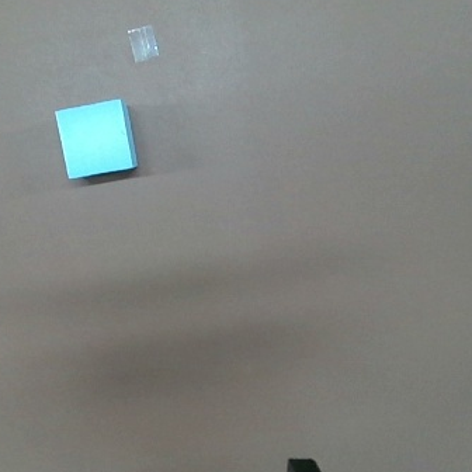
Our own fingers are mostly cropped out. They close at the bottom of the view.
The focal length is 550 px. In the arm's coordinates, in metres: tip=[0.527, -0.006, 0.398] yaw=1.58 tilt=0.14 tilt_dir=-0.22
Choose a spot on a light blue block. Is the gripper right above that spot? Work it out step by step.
Light blue block: at (94, 131)
Spot straight below the gripper: (165, 234)
Gap right in the image: about -0.062 m
Gap up in the image: about 0.105 m
Image right, in the arm's axes = (cos(yaw), sin(yaw)) = (cos(1.58), sin(1.58)) = (-0.009, 1.000)
Image up, in the arm's axes = (-sin(yaw), cos(yaw)) = (-1.000, -0.009)
Move = gap right * image right + gap up * image up = -0.062 * (-0.009, 1.000) + 0.105 * (-1.000, -0.009) = (-0.104, -0.063) m
Goal = tip + move = (0.527, -0.006) + (-0.104, -0.063) = (0.423, -0.069) m
Distance to move = sqrt((-0.104)^2 + (-0.063)^2) = 0.122 m
Lined up (within 0.02 m)? 0.122 >= 0.02, so no
